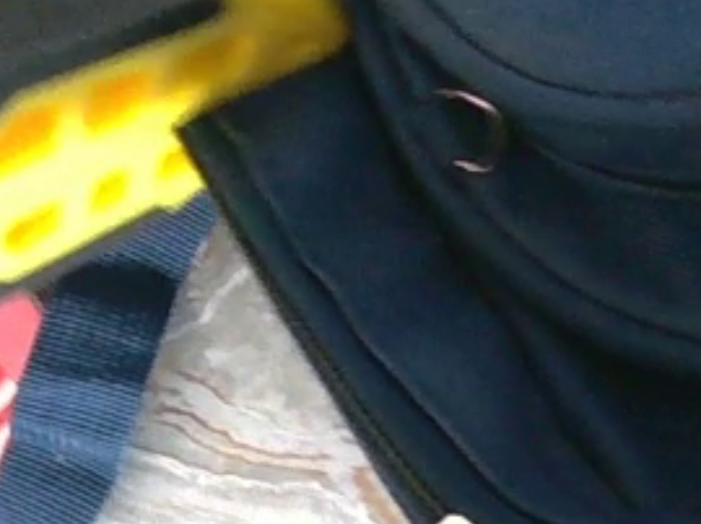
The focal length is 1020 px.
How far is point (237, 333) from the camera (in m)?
0.222
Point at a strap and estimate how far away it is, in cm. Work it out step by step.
Location: (105, 307)
Edges: (12, 406), (124, 447)
Size in the image = sqrt((124 - 12)^2 + (447 - 406)^2) = 119 px
Physical size: about 2.6 cm
Depth = focal length * physical size / size in the image = 1020 * 2.6 / 119 = 22.3 cm
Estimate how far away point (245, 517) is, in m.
0.215
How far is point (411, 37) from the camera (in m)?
0.136
